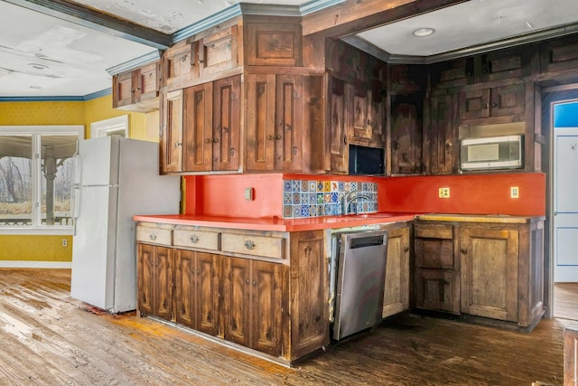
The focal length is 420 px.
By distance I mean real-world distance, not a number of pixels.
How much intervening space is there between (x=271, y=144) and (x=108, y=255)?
181 centimetres

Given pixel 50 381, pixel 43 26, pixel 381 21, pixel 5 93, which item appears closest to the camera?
pixel 50 381

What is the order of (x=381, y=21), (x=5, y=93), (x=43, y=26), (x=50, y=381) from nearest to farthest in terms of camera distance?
(x=50, y=381)
(x=381, y=21)
(x=43, y=26)
(x=5, y=93)

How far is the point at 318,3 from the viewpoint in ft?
10.4

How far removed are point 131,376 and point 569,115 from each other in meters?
5.52

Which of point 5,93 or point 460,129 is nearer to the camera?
point 460,129

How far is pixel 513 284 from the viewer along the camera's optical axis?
338cm

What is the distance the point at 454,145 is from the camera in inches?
158

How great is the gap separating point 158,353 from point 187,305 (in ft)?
1.55

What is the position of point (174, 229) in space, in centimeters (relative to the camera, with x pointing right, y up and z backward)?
(-92, -29, -339)

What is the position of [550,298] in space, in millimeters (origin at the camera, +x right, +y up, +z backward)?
(2316, -936, -3744)

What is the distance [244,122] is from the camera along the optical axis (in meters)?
3.37

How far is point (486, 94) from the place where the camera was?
3.83 metres

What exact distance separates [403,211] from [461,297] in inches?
44.9

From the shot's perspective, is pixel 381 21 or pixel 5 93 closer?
pixel 381 21

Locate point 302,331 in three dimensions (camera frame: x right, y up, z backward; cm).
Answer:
(9, -88, -270)

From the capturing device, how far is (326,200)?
388cm

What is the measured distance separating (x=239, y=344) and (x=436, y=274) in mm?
1855

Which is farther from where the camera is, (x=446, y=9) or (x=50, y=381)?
(x=446, y=9)

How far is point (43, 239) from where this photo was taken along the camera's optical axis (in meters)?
6.16

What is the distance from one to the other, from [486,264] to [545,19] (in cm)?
197

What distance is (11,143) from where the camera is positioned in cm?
626

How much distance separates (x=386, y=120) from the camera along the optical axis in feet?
13.7
